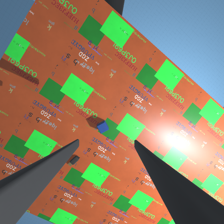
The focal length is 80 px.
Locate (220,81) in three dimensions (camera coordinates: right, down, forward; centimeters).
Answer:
(130.1, -36.3, 93.8)

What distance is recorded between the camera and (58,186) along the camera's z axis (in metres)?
0.277

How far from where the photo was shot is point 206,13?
837 millimetres

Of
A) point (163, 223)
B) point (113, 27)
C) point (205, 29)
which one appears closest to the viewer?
point (113, 27)

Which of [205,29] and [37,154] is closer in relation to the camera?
[37,154]

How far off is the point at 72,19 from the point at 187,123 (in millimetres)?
496

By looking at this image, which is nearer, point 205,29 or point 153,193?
point 153,193

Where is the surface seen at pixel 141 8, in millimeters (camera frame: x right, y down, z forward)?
(298, -1052, 790)

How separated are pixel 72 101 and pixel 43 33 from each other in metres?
0.203

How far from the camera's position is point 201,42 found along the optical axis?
870mm

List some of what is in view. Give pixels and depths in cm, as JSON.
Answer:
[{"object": "USB stick", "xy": [73, 161], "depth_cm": 25.9}, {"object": "block", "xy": [102, 127], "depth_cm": 23.5}]

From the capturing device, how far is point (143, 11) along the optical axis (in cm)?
79.5

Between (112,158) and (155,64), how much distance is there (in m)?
0.347

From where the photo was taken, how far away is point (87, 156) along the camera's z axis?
27.1cm

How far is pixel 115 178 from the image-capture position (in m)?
0.288

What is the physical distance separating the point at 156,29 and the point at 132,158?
123.9 cm

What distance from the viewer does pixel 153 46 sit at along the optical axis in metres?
0.244

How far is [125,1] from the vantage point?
0.774m
